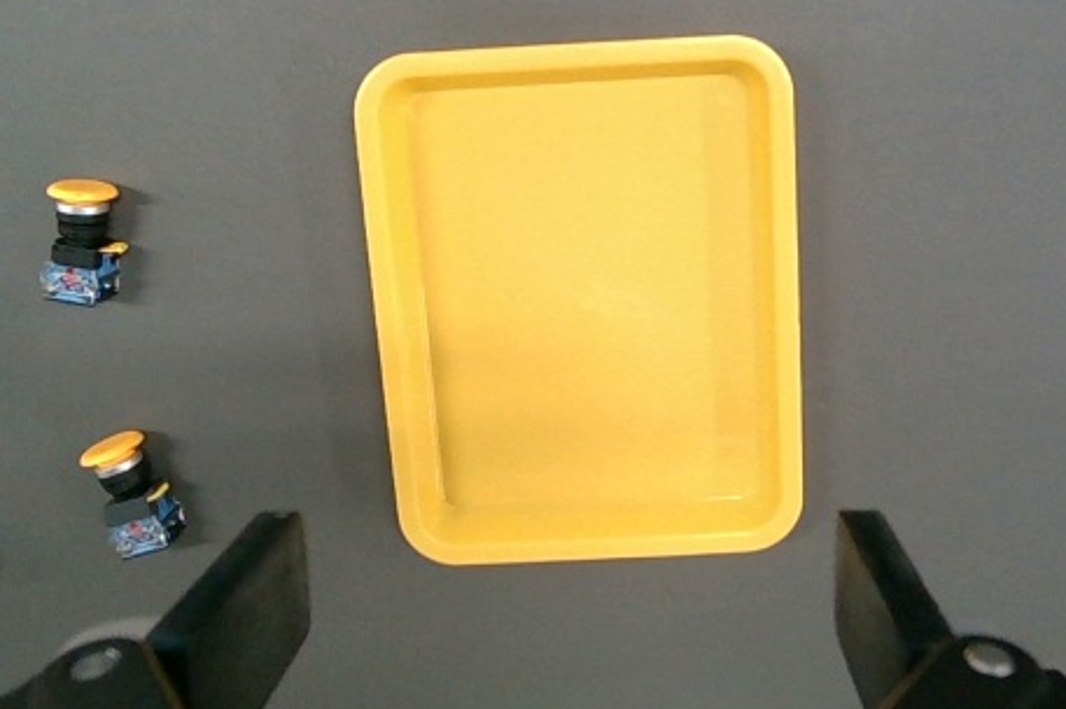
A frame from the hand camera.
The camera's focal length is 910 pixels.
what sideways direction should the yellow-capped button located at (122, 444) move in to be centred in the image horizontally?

right

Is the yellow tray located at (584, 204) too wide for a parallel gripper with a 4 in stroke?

yes

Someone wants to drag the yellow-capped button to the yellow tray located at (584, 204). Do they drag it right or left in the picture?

right

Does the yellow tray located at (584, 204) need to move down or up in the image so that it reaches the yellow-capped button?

down

